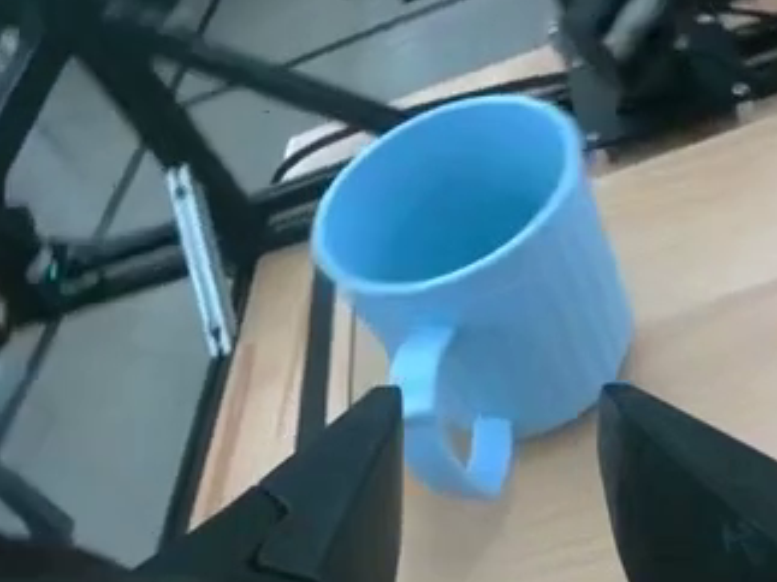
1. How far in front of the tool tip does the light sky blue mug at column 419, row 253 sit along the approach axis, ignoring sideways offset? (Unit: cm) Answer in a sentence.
Projected onto the approach axis, the distance from the fingertips to the light sky blue mug at column 419, row 253 comes to 17 cm.
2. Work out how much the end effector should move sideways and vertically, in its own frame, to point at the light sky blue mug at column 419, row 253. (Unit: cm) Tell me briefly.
You'd move 1 cm to the left and 4 cm down.
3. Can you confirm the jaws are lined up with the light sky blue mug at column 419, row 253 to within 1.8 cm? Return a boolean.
False
